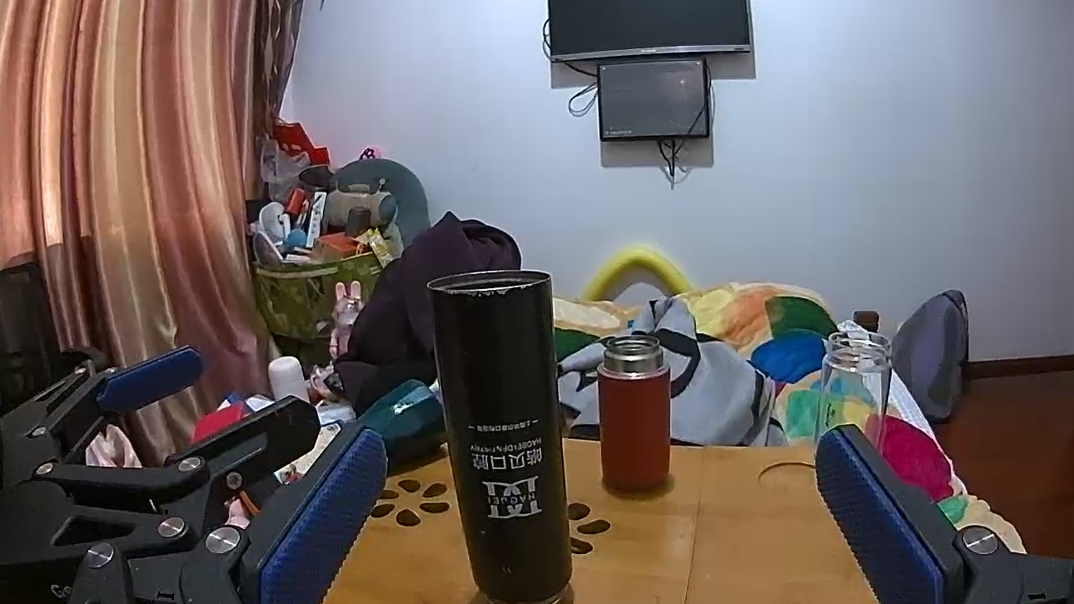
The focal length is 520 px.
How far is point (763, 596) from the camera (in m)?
0.273
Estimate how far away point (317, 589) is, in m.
0.073
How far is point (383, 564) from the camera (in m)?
0.308
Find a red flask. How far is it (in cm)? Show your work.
Location: (634, 414)
Edges: (599, 415), (670, 412)
Span in the image = sqrt((670 - 599)^2 + (415 - 412)^2) = 71 px
Real span ≈ 5.8 cm
Distance from the camera = focal length * real span / span in the image = 520 * 5.8 / 71 = 42.5 cm
